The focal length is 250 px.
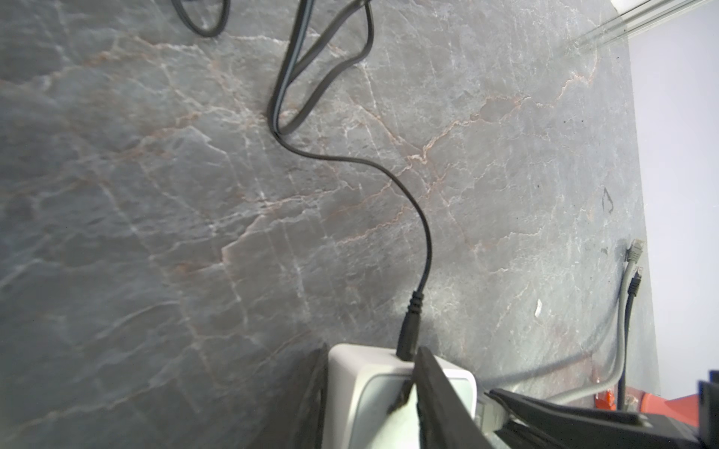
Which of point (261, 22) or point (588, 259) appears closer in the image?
point (261, 22)

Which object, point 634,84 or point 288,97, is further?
point 634,84

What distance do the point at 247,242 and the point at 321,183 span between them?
0.04 meters

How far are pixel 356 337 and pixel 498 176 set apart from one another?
0.14 metres

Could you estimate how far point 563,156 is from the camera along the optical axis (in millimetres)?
254

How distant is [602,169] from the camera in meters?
0.33

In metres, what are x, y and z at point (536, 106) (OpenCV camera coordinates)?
(0.152, -0.094, 0.223)

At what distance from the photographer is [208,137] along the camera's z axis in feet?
0.27

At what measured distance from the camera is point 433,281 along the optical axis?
138 millimetres

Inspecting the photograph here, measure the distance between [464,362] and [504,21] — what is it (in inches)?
9.31

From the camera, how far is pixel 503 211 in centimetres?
18.3

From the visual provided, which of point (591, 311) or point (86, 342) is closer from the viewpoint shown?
point (86, 342)

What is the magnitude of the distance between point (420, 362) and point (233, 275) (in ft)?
0.22

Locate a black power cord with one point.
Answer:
[408,334]

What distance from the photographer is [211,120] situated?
8.4 cm

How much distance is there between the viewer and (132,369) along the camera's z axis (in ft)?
0.23

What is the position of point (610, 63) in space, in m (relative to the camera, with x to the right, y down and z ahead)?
(0.369, -0.221, 0.379)

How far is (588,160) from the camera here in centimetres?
29.7
